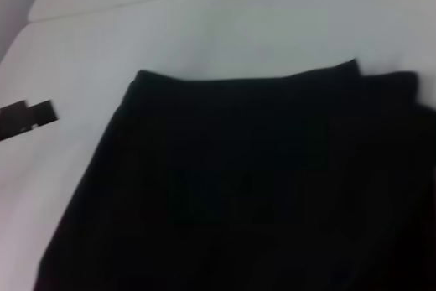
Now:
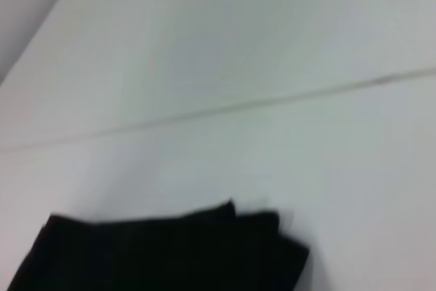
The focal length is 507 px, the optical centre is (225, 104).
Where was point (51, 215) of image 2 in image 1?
[139, 71]
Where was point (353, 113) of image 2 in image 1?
out of view
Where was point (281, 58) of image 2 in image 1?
out of view
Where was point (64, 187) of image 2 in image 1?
[148, 43]
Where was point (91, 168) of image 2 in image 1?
[177, 23]
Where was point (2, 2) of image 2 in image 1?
out of view
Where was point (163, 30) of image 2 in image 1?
out of view
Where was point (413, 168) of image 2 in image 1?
out of view
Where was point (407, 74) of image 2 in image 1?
out of view
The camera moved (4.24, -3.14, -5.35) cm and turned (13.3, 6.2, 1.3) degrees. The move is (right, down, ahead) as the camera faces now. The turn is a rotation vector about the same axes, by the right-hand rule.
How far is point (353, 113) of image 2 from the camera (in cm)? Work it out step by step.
Same point in image 1: out of view, so can't triangulate
Depth by eye ~ 38.6 cm
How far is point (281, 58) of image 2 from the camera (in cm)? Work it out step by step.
Same point in image 1: out of view, so can't triangulate
Depth by eye ~ 48.3 cm
